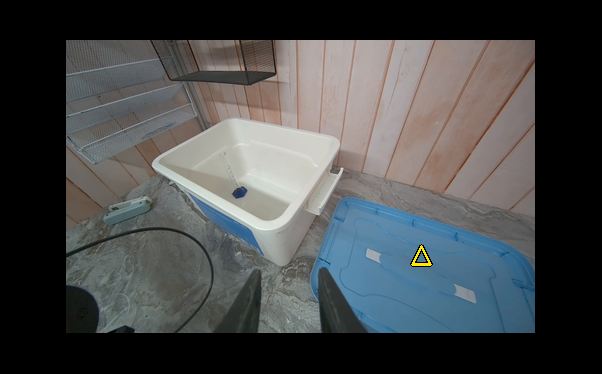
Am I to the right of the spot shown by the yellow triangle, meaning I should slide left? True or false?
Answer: False
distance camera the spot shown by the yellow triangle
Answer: About 31.7 cm
